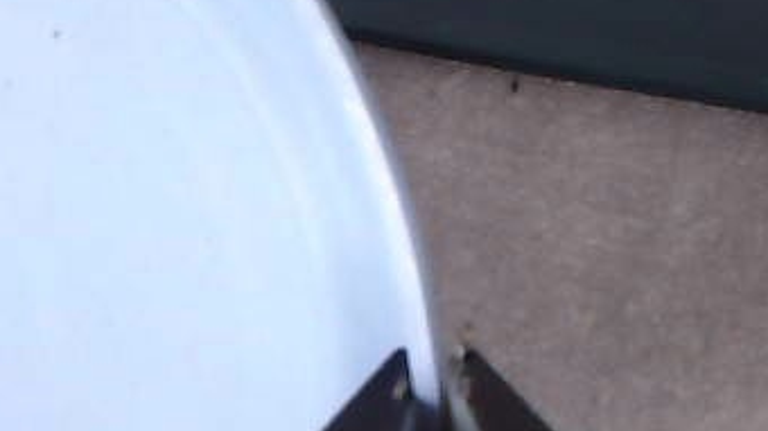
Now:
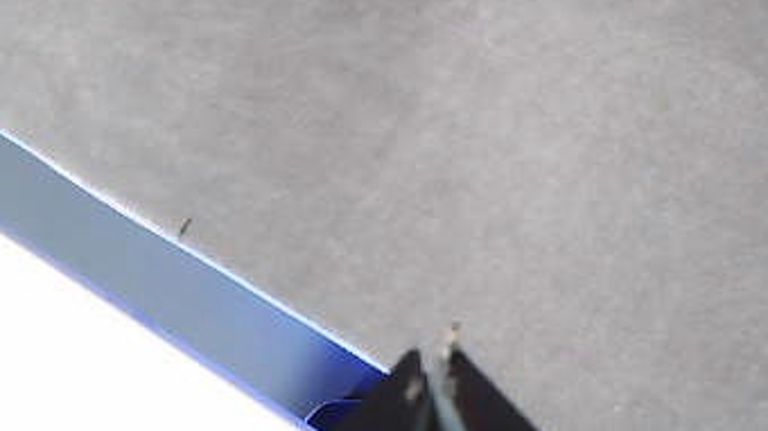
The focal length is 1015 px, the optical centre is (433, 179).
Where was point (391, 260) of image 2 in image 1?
out of view
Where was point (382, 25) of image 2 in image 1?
out of view
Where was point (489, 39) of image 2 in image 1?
hidden
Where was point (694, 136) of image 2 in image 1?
hidden
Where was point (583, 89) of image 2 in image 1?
hidden
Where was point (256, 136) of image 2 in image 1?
out of view
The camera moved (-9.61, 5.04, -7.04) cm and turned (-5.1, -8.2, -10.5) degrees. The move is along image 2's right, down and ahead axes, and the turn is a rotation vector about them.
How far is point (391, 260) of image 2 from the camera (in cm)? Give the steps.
Match in image 1: out of view, so can't triangulate
Depth ≈ 43.3 cm
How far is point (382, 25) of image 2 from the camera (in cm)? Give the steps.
Match in image 1: out of view, so can't triangulate
Depth ≈ 46.8 cm
